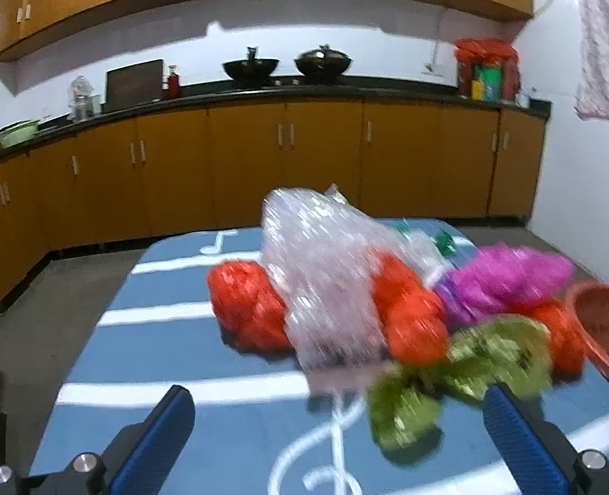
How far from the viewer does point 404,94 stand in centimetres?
155.9

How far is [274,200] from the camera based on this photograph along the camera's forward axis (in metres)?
0.266

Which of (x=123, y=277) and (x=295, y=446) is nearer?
(x=295, y=446)

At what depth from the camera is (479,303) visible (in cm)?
27.4

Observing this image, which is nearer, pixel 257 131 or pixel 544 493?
pixel 544 493

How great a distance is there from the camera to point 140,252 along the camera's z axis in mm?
1766

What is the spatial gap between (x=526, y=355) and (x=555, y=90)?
2074 mm

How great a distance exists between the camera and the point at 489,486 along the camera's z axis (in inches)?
6.49

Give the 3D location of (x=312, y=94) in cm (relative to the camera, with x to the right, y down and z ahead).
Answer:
(2.4, -72.7, 154.3)

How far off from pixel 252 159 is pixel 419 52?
1333 millimetres

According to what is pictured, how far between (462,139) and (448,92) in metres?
0.611

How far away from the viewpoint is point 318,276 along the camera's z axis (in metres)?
0.249

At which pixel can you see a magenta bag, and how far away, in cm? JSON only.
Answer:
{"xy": [507, 276], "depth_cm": 25.9}

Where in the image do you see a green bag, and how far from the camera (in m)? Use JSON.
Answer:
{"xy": [457, 375], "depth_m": 0.244}

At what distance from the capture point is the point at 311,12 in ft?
5.922

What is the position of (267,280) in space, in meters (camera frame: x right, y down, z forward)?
(-0.033, 0.029, 0.308)

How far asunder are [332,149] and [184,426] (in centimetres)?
166.6

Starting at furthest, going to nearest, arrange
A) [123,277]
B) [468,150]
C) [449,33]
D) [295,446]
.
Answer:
[449,33] → [468,150] → [123,277] → [295,446]

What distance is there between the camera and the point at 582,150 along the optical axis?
136.3 centimetres

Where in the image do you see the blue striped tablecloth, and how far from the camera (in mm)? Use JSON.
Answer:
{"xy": [207, 432], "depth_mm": 228}
